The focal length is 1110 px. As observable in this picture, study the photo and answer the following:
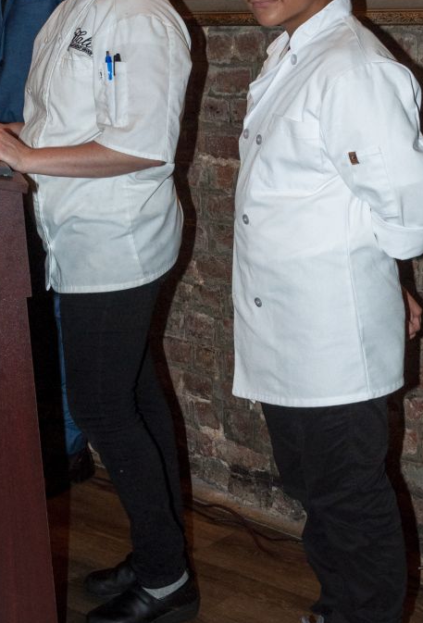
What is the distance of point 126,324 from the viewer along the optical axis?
7.58 ft

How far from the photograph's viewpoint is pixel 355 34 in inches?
76.8

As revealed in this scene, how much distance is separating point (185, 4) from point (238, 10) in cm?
20

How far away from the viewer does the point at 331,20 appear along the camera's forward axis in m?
1.99

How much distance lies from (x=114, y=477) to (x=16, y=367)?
45cm

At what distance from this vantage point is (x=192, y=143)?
310 centimetres

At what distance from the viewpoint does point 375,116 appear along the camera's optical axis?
73.8 inches

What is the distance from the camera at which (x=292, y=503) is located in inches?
121

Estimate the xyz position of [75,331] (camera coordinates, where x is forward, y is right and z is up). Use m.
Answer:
(2.31, -0.29, -0.04)

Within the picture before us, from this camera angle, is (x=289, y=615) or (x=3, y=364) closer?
(x=3, y=364)

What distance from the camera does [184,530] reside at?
2666 mm

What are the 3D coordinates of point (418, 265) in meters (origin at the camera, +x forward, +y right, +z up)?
(2.66, 0.49, 0.11)

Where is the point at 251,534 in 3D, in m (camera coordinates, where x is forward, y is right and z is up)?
(3.02, 0.11, -0.60)

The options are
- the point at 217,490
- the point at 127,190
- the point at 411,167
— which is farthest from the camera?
the point at 217,490

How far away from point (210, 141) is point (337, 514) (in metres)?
1.28

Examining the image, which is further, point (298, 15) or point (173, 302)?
point (173, 302)

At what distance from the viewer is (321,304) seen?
2.02 metres

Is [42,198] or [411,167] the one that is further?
[42,198]

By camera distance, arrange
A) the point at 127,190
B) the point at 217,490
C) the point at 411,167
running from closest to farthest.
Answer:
the point at 411,167 → the point at 127,190 → the point at 217,490

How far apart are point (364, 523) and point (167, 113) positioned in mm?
870

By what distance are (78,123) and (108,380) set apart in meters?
0.54

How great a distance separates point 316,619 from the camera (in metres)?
2.43

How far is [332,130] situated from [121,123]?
17.5 inches
